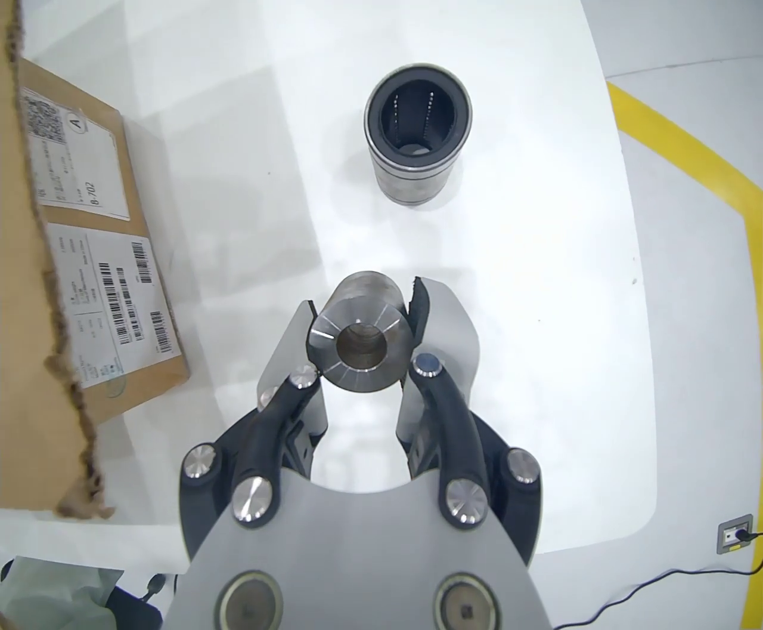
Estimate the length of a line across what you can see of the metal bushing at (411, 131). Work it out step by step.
Physical size ≈ 5.0 cm
Endpoints: (365, 109), (458, 154)
Size in the image = √((458 - 365)² + (154 - 109)²) = 103 px
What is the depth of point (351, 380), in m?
0.097
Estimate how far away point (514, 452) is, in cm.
7.1
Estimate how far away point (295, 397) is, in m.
0.083
